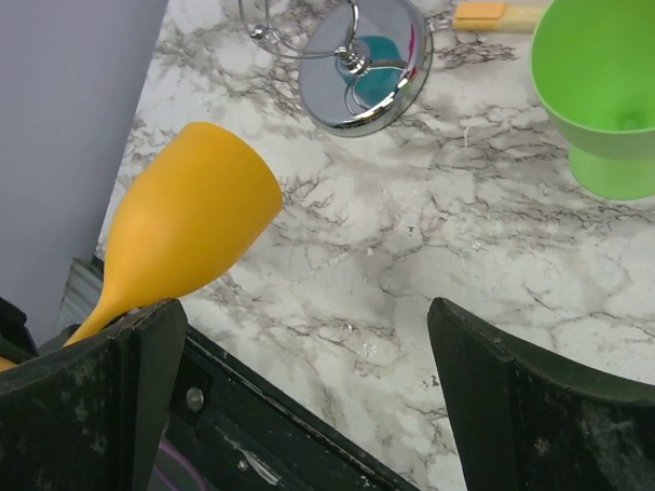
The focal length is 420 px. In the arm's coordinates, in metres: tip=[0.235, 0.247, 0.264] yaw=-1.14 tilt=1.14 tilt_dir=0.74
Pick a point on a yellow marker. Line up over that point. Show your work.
Yellow marker: at (479, 16)
Going straight down, the gripper lands at: (480, 320)
Gap right in the image ≈ 0.027 m
Gap up in the image ≈ 0.257 m
Image right, in the arm's axes = (cos(yaw), sin(yaw)) = (cos(-1.14), sin(-1.14)) = (0.418, -0.909)
Image up, in the arm's axes = (-sin(yaw), cos(yaw)) = (0.909, 0.418)
Move = gap right × image right + gap up × image up = 0.027 × (0.418, -0.909) + 0.257 × (0.909, 0.418) = (0.245, 0.083) m
Target = tip + move = (0.235, 0.247) + (0.245, 0.083) = (0.480, 0.330) m
Length of the move = √(0.245² + 0.083²) = 0.259 m
Already lined up (within 0.02 m)? 0.259 ≥ 0.02, so no
